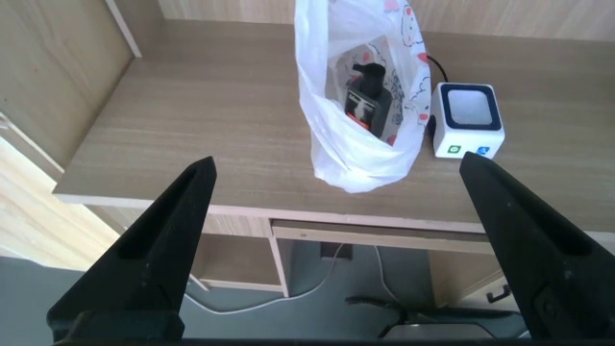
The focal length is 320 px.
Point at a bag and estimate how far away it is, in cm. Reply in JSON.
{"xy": [351, 32], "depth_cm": 53.5}
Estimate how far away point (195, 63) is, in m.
0.612
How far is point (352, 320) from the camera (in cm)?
98.0
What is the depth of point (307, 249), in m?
1.110
